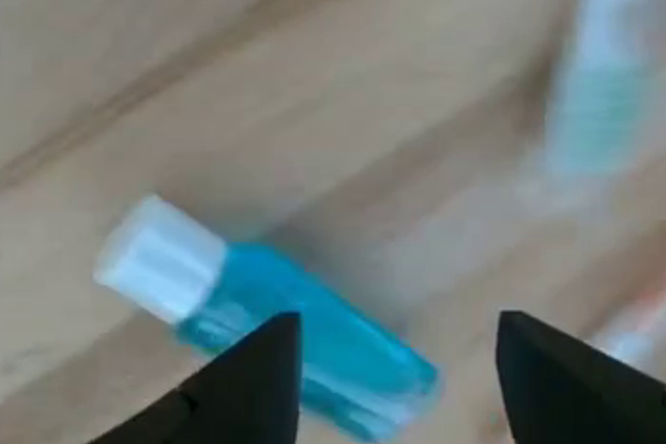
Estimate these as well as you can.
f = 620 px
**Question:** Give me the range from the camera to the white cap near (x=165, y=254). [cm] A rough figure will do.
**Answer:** 13

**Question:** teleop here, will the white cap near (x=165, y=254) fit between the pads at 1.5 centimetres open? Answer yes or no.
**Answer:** No.

